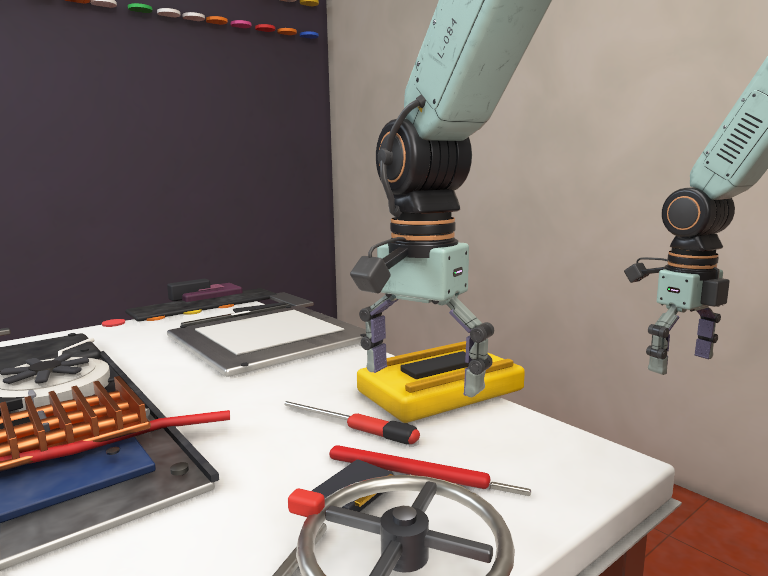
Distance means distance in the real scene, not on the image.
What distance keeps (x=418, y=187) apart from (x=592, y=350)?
1.826m

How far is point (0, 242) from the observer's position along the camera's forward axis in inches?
92.62

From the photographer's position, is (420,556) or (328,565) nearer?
(420,556)

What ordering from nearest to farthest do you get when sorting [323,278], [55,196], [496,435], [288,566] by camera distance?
[288,566], [496,435], [55,196], [323,278]

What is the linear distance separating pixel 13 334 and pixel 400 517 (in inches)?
101.07

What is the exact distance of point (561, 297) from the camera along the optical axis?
219.3 cm

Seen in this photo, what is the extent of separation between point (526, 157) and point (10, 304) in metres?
2.319

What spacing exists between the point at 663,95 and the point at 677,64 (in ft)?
0.317

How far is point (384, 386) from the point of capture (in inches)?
34.99

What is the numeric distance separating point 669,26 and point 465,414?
1.551 meters

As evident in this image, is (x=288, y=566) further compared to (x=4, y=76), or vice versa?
(x=4, y=76)

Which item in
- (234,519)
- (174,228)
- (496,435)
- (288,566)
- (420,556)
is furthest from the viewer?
(174,228)

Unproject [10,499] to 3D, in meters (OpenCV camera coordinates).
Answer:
(-0.429, 0.243, 0.626)

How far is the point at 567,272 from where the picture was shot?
7.070 feet

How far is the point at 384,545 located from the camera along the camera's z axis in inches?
19.13

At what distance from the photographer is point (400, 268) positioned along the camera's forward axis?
529mm

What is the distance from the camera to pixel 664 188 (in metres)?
1.820

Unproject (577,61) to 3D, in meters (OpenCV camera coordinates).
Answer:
(0.707, -0.828, 1.995)

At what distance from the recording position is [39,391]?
0.853 metres

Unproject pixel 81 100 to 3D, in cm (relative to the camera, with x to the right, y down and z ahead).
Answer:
(-136.2, -84.4, 245.7)

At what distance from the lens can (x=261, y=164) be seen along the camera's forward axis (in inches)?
119.81

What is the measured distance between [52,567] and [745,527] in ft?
6.289

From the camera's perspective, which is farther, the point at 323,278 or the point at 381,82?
the point at 323,278
